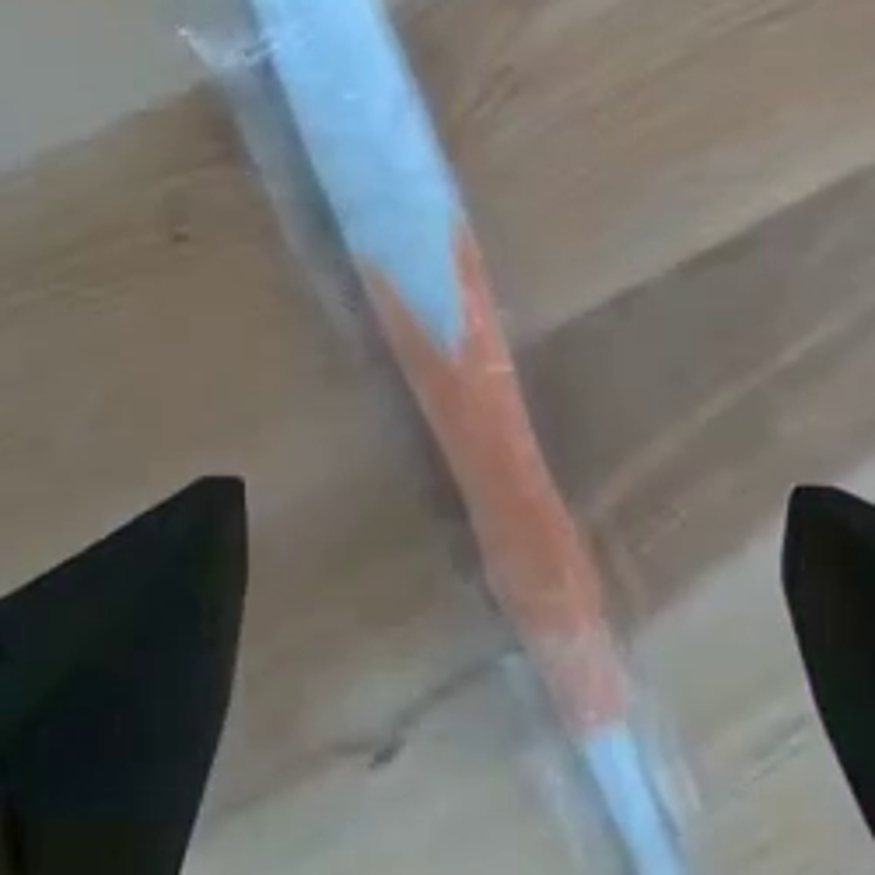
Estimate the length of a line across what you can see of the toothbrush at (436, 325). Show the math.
Real span ~ 1.4 cm
Edge pixels: (389, 343), (495, 305)
Span in the image = sqrt((495 - 389)**2 + (343 - 305)**2) = 113 px
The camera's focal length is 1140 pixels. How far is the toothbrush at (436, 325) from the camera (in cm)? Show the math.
Depth = focal length * real span / span in the image = 1140 * 1.4 / 113 = 14.1 cm
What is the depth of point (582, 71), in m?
0.142
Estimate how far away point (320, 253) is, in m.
0.133
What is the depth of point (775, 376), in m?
0.148
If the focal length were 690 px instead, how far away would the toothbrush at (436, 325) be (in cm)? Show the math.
Depth = focal length * real span / span in the image = 690 * 1.4 / 113 = 8.5 cm
